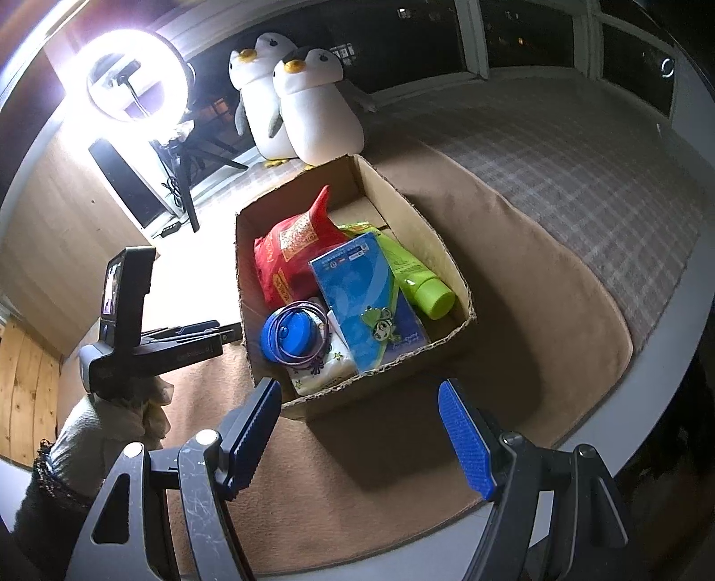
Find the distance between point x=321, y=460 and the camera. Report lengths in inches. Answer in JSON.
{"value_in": 8.2}

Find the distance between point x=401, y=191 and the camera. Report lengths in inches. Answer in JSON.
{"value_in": 13.4}

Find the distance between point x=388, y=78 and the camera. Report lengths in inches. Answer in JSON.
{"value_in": 20.5}

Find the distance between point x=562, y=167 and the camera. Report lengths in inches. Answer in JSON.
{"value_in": 11.7}

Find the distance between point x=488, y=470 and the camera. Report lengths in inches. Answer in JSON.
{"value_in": 2.4}

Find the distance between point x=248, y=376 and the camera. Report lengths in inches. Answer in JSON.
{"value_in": 10.6}

